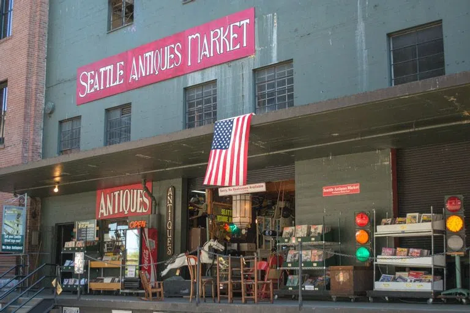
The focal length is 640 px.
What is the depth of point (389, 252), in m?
13.426
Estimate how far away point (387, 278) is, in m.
13.242
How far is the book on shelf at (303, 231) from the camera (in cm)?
1510.9
